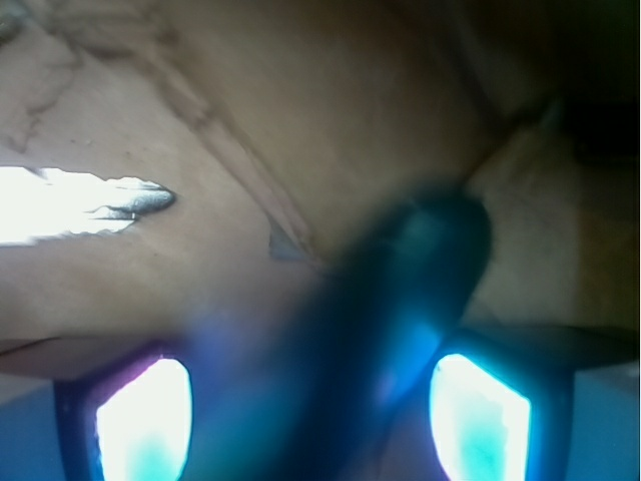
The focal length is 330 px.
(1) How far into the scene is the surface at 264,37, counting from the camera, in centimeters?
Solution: About 8.7 centimeters.
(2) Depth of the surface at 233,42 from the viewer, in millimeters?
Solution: The depth is 86 millimeters.
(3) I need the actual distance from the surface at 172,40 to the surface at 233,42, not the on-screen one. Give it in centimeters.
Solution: That's roughly 1.6 centimeters.
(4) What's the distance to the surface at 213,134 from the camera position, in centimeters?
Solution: It's about 8.8 centimeters away.
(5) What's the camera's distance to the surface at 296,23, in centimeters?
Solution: Approximately 8.7 centimeters.
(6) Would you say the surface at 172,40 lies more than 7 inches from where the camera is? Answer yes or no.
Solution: No
